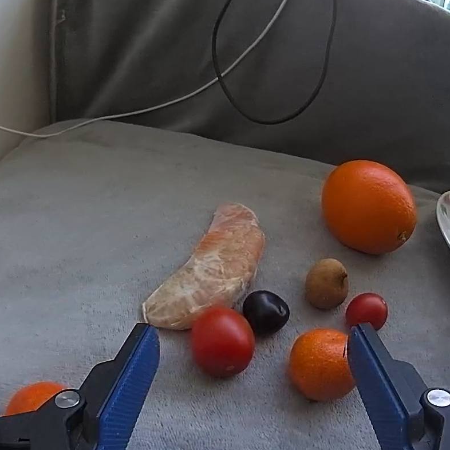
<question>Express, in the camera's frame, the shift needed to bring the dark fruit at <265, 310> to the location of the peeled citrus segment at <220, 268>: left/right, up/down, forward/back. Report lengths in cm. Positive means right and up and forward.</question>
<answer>-2.3, 2.1, 0.5</answer>
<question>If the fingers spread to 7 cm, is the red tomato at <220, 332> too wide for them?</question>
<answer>no</answer>
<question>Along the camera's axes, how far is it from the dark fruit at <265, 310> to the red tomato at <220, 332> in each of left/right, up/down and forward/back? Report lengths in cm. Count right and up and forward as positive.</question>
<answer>-2.0, -0.5, -2.6</answer>
